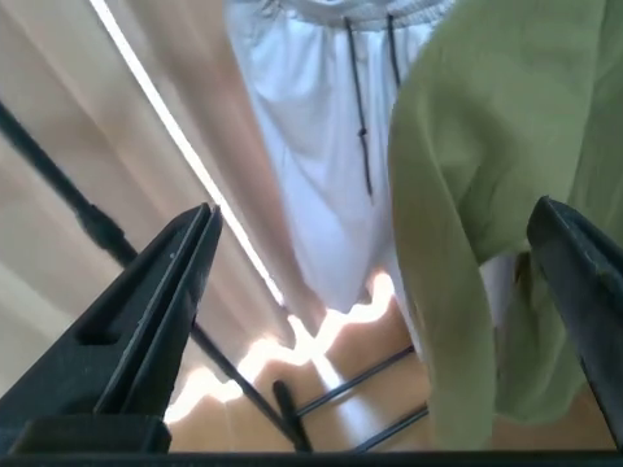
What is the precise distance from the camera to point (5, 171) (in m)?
0.70

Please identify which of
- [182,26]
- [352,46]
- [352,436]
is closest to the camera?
[352,46]

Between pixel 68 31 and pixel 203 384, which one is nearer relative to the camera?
pixel 68 31

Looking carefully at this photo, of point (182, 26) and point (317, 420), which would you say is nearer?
point (182, 26)

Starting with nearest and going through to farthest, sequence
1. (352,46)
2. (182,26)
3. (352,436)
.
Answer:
(352,46), (182,26), (352,436)

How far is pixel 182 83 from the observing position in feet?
2.30

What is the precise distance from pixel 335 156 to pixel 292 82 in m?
0.12

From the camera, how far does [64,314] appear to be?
92.2 centimetres

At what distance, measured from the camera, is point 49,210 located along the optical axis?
2.539 ft

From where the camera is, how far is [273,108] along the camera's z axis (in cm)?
56.8

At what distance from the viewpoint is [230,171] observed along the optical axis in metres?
0.86

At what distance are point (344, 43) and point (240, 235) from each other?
57.5cm

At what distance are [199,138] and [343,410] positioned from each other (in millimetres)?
765

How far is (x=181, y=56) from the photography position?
68.1 centimetres

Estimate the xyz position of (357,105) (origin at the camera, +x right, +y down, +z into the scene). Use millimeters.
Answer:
(54, -150, 492)

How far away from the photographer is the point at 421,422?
3.373ft

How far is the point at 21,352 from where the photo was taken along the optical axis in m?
0.94

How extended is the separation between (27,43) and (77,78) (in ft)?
0.23

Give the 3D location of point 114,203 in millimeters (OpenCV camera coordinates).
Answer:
(-353, -55, 787)

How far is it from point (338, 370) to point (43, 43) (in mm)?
960

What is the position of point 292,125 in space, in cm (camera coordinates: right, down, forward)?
(-2.5, -14.8, 57.9)

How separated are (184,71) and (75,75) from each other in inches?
6.07

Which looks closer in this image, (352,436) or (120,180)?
(120,180)
